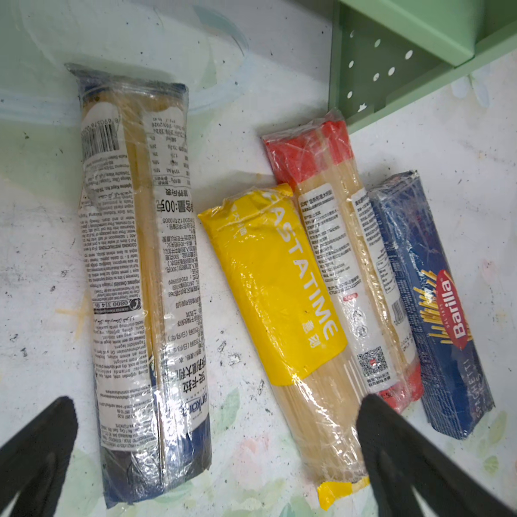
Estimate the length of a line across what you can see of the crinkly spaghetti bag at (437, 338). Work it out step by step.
Physical size ≈ 27.1 cm
Edge pixels: (385, 181), (469, 434)
Apparent size = √((469 - 385)² + (434 - 181)²) = 267 px
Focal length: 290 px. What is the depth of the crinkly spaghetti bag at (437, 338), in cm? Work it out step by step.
Depth = focal length × physical size / apparent size = 290 × 27.1 / 267 = 29.4 cm
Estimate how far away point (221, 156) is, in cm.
25.0
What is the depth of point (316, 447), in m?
0.248
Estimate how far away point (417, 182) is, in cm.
29.5
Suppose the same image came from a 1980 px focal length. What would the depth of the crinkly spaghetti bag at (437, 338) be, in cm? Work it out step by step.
Depth = focal length × physical size / apparent size = 1980 × 27.1 / 267 = 201.0 cm
